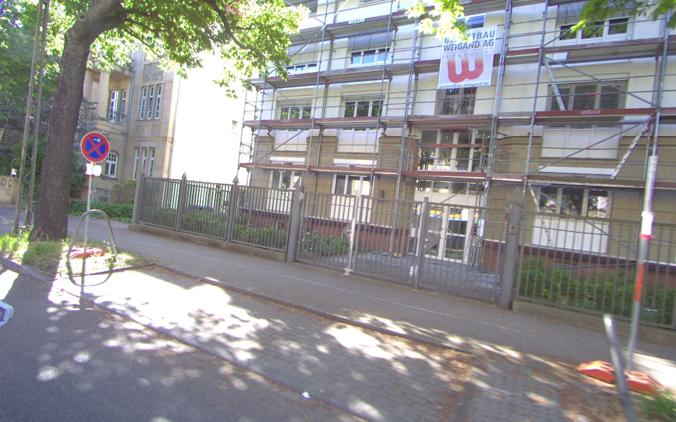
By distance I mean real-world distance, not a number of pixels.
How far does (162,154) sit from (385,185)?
15345mm

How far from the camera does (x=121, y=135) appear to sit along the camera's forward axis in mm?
23805

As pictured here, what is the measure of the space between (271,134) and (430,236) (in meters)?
12.2

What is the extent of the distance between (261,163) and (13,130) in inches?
615

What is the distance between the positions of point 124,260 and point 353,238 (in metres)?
5.09

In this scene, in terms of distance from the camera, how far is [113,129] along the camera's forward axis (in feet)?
76.6

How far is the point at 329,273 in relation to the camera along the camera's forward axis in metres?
8.89

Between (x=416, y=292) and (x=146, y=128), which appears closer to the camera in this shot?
(x=416, y=292)

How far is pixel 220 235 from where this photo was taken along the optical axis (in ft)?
43.4

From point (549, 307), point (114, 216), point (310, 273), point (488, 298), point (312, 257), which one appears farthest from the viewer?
point (114, 216)

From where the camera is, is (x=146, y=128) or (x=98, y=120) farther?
(x=146, y=128)

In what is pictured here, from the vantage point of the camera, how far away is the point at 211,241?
11.0 metres

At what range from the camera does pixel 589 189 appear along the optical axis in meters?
11.0

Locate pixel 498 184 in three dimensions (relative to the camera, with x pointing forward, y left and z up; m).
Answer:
(12.38, -5.65, 1.24)

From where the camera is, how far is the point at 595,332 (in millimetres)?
6131

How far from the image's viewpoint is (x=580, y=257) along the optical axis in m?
11.2

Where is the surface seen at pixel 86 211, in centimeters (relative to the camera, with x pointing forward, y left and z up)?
(1746, 1273, 45)

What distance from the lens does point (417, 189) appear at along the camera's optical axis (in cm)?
1594

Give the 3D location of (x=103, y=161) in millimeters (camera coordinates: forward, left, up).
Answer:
(7253, 4934, 1192)

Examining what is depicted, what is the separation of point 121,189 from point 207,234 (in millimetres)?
16425

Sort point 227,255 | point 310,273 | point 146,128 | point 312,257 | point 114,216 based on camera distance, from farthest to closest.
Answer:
point 146,128 > point 114,216 > point 312,257 > point 227,255 > point 310,273

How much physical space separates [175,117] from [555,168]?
21.1 metres

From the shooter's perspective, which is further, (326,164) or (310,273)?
(326,164)
